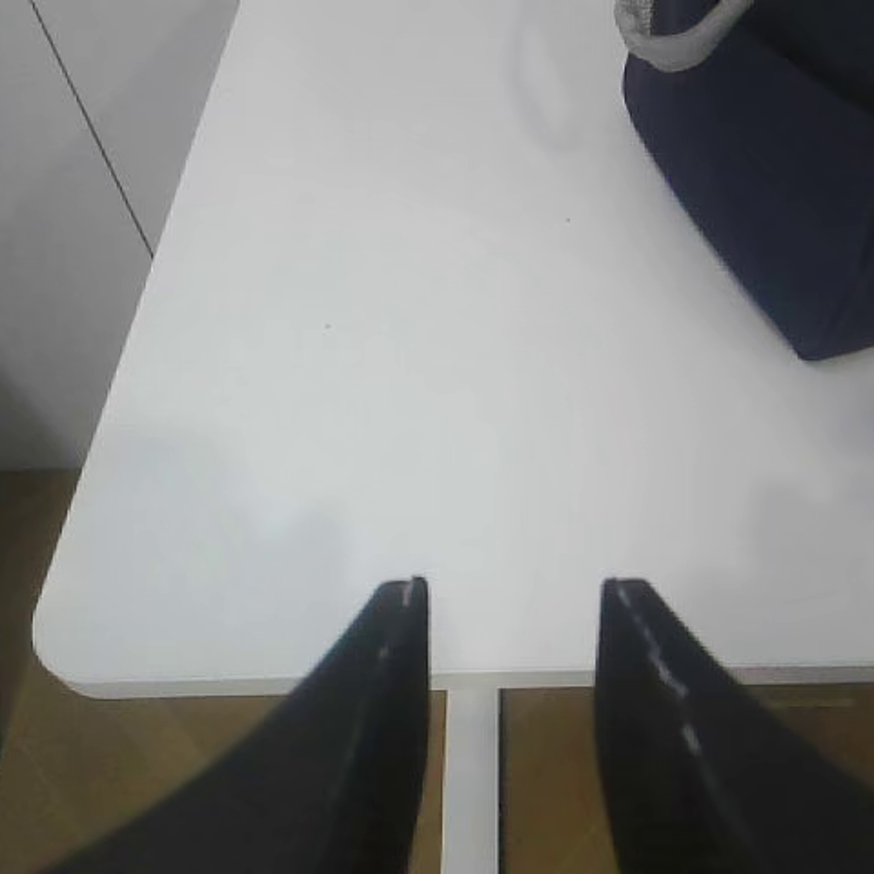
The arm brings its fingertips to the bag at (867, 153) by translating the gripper 5.2 inches to the right, 1.7 inches up and 9.8 inches forward.
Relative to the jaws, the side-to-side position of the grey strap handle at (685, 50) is 2.8 inches to the right.
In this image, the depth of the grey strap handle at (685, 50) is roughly 14.2 inches.
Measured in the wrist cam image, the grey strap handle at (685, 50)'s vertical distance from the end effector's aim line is 3.1 inches up.
